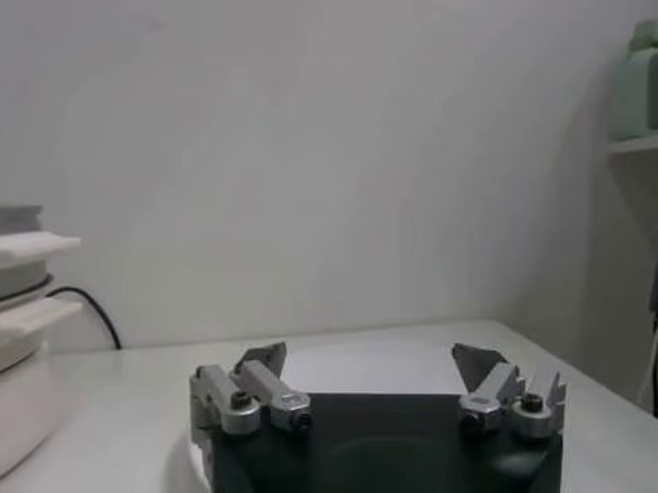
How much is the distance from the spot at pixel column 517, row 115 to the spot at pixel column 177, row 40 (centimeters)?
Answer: 53.6 cm.
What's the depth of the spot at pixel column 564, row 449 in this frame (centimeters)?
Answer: 35.7 cm.
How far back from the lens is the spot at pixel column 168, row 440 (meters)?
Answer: 0.417 m.
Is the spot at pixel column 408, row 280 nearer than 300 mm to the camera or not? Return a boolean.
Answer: False
